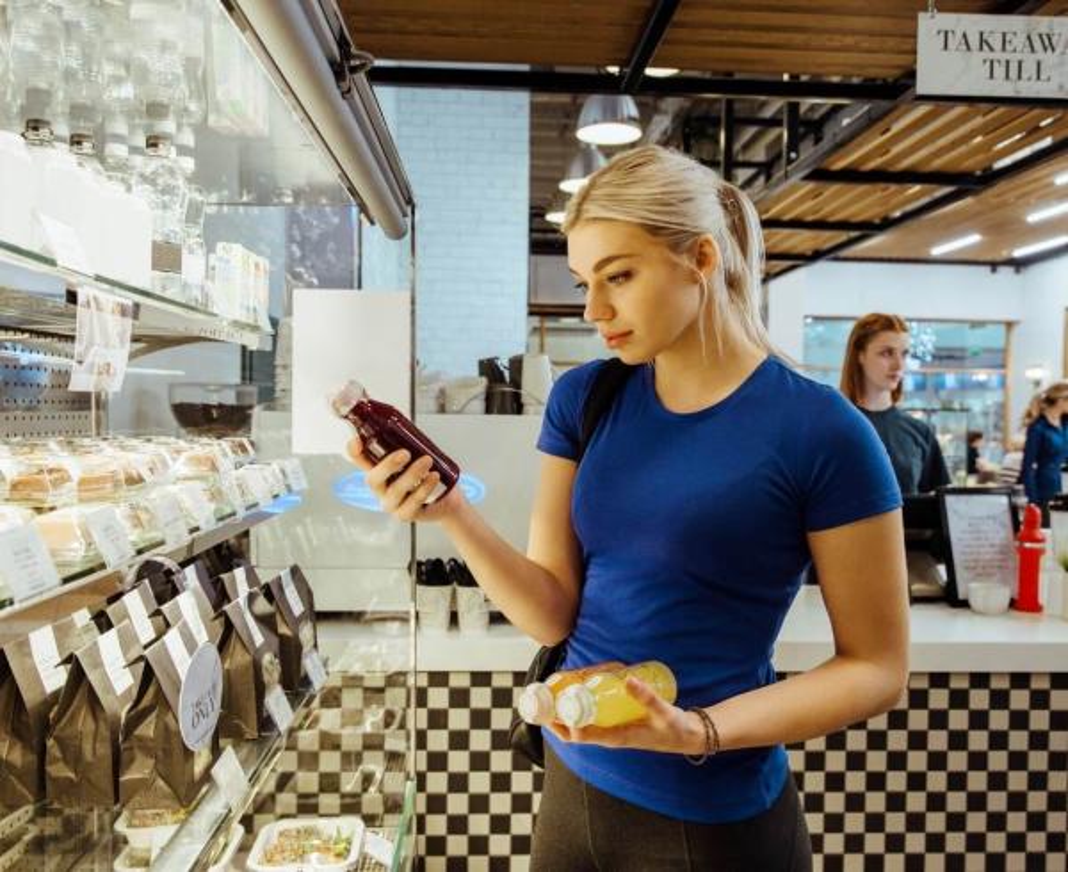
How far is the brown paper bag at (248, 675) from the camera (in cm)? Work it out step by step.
Edge pixels: (248, 594), (252, 740)
Real size ≈ 22.6 cm
Size in pixels = √((252 − 248)² + (740 − 594)²) = 146 px
Focal length ≈ 910 px
Distance = focal length × real size / size in pixels = 910 × 22.6 / 146 = 140.9 cm
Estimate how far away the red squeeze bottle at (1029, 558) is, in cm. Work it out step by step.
Edge pixels: (1032, 503), (1027, 613)
Real size ≈ 33.1 cm
Size in pixels = √((1032 − 1027)² + (613 − 503)²) = 110 px
Distance = focal length × real size / size in pixels = 910 × 33.1 / 110 = 273.8 cm
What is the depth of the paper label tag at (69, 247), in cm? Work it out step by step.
Edge pixels: (39, 212), (92, 273)
Real size ≈ 8.4 cm
Size in pixels = √((92 − 39)² + (273 − 212)²) = 81 px
Distance = focal length × real size / size in pixels = 910 × 8.4 / 81 = 94.4 cm
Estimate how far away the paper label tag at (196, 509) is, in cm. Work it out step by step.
Edge pixels: (185, 482), (211, 528)
Real size ≈ 7.9 cm
Size in pixels = √((211 − 185)² + (528 − 482)²) = 53 px
Distance = focal length × real size / size in pixels = 910 × 7.9 / 53 = 135.6 cm
